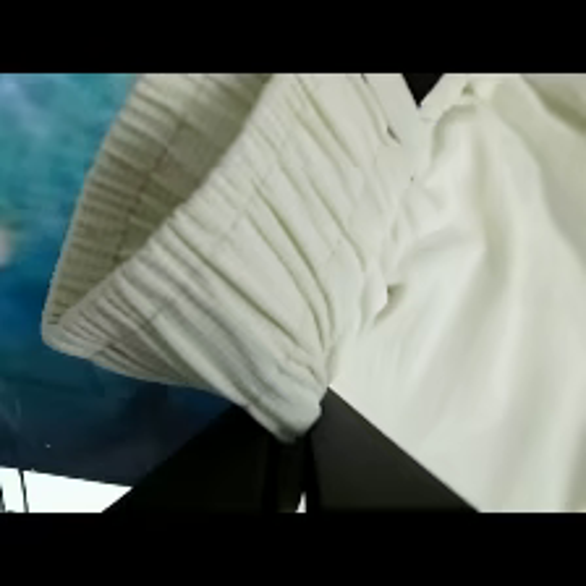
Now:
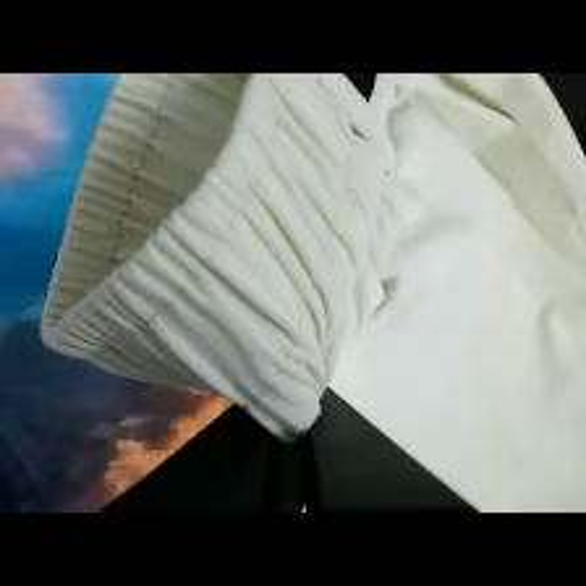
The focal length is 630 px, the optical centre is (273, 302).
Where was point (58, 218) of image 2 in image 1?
hidden
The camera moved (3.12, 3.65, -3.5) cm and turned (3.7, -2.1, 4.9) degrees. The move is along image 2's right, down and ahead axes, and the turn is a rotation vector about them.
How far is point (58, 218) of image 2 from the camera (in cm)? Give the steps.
Same point in image 1: hidden, so can't triangulate
Depth ~ 20.1 cm
